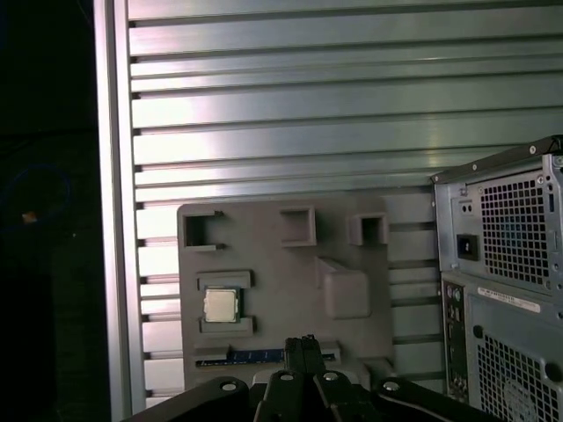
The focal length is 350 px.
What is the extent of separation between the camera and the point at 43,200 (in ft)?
4.008

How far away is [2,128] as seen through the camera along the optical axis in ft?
4.023

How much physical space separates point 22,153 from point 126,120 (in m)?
1.146

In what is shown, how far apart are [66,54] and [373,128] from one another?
1.320 metres

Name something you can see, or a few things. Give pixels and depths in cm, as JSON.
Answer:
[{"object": "grey holder", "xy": [281, 265], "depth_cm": 36.2}, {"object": "cpu", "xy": [221, 304], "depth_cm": 34.8}]

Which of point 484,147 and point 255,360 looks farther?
point 484,147

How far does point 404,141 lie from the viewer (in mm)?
374

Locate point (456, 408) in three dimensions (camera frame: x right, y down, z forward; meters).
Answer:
(0.046, 0.052, 0.092)

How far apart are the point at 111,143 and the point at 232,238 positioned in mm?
167

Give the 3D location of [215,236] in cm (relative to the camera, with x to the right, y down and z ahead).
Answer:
(-7.0, 2.3, 36.4)

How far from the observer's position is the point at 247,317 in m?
0.353

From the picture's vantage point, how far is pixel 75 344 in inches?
47.33

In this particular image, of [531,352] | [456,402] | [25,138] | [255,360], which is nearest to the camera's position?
[456,402]

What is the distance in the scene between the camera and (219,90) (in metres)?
0.375

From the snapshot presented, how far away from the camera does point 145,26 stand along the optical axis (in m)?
0.379

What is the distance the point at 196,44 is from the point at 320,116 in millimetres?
156

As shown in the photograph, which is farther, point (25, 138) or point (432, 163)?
point (25, 138)

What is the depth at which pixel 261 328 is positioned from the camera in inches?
14.18
